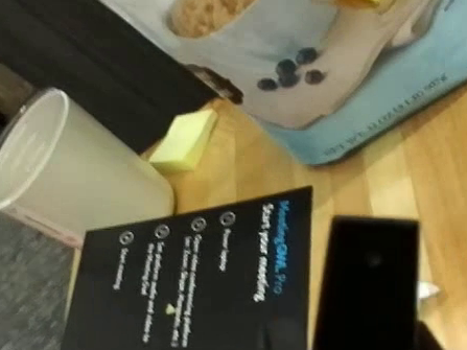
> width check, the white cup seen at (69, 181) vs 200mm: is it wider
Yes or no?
no
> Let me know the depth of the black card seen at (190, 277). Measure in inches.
19.8in.
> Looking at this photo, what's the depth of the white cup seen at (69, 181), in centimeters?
Roughly 54.1cm from the viewpoint.
